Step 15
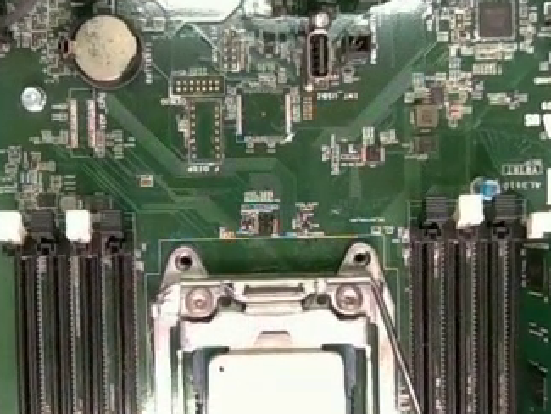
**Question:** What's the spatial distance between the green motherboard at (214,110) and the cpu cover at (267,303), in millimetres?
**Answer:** 62

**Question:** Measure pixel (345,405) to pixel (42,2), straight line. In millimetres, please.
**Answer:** 157

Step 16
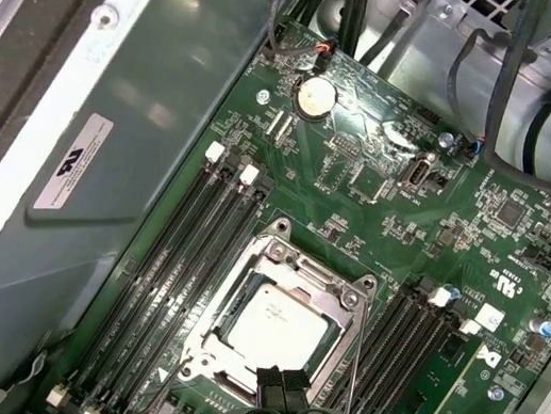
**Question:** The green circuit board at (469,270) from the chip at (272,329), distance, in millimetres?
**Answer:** 112

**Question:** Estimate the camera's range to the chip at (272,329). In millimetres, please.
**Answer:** 218

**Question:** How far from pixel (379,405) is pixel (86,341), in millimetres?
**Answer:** 162

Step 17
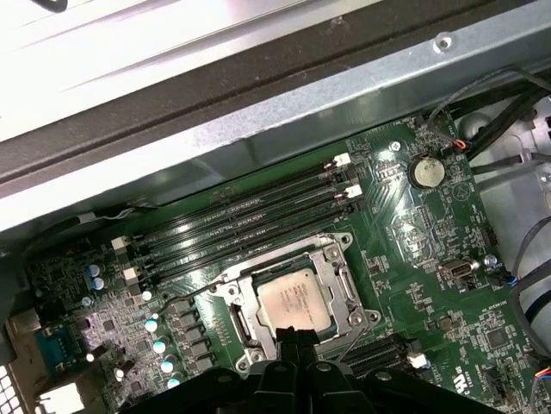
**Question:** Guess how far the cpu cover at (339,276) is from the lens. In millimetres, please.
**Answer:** 222

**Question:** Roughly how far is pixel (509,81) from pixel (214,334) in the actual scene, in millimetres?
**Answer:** 273

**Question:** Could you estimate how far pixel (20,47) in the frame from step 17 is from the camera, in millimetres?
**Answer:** 245

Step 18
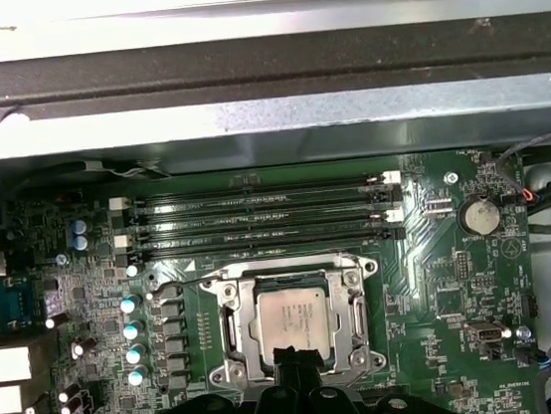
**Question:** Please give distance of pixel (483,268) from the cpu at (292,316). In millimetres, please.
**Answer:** 116

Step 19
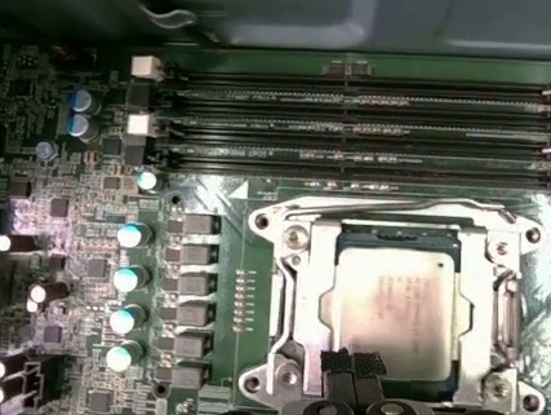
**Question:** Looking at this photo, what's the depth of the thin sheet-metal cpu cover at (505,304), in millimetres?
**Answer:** 165

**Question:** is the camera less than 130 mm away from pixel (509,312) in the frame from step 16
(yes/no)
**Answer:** No.

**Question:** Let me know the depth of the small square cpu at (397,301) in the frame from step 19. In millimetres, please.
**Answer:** 168

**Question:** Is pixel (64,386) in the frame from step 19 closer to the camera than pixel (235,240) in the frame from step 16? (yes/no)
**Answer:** Yes.

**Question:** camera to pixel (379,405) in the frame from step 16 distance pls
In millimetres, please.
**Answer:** 224

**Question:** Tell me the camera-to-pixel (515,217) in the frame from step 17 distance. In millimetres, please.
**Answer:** 243

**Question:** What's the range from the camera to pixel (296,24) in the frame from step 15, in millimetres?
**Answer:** 214

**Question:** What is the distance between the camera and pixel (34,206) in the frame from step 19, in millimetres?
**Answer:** 195

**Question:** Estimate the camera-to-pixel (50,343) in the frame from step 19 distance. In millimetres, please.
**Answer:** 192

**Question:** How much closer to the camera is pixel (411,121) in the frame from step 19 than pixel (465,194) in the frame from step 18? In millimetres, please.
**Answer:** 54

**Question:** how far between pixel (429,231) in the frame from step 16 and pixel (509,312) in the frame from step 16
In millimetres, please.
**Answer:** 63

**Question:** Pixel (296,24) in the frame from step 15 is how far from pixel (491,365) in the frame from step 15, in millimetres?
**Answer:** 124

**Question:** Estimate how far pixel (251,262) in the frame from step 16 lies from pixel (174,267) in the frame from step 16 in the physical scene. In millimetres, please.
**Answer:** 41

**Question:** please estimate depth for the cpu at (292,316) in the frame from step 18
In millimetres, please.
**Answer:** 219

